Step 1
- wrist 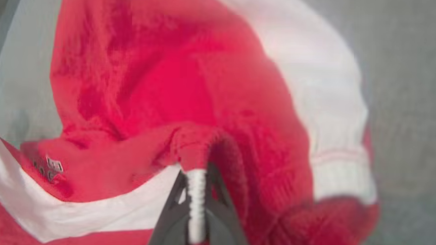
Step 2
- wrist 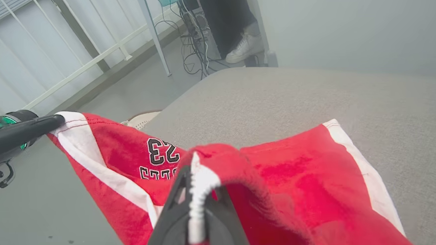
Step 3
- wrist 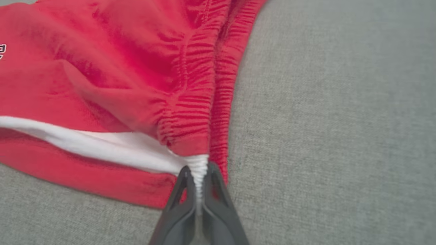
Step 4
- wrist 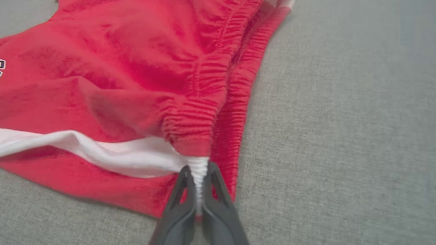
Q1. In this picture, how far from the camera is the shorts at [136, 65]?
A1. About 15.0 centimetres

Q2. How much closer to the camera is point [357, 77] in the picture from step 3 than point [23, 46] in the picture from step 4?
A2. 5.3 centimetres

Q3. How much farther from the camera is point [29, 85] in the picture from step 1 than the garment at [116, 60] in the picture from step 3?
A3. 14.8 centimetres

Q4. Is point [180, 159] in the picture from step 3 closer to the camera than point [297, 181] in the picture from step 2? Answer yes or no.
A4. Yes

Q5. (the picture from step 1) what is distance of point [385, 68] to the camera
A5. About 11.3 centimetres

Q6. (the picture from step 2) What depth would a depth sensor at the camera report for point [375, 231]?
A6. About 22.5 centimetres

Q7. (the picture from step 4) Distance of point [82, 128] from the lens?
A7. About 13.1 centimetres

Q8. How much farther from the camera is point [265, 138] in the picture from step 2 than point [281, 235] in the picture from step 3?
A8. 31.9 centimetres

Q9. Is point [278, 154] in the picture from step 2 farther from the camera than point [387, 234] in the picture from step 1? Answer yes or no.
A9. Yes

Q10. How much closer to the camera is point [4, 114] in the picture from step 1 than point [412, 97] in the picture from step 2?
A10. 6.8 centimetres

